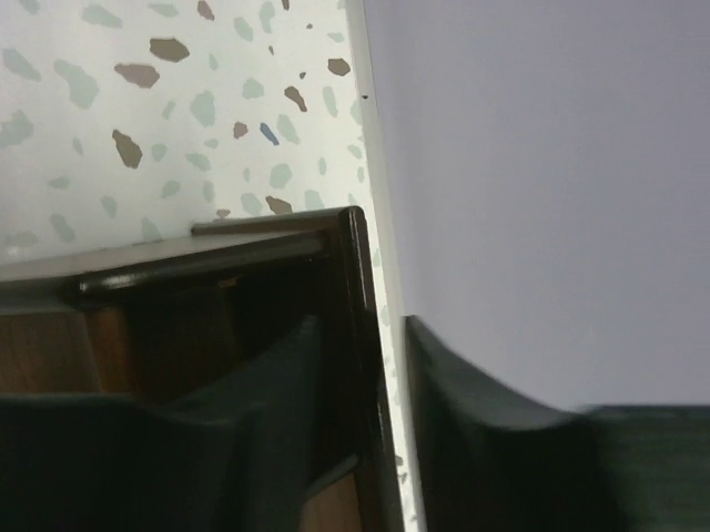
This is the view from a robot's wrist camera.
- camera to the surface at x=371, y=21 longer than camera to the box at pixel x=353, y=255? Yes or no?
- Yes
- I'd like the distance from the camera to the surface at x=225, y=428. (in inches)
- Roughly 2.0 inches from the viewpoint.
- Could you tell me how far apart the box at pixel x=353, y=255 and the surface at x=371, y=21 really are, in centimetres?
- Best guess: 27.7 centimetres.
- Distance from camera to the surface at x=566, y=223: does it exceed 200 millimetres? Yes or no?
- Yes
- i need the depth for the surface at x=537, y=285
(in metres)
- I'd estimate 0.297 metres.
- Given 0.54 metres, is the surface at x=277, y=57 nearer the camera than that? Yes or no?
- Yes
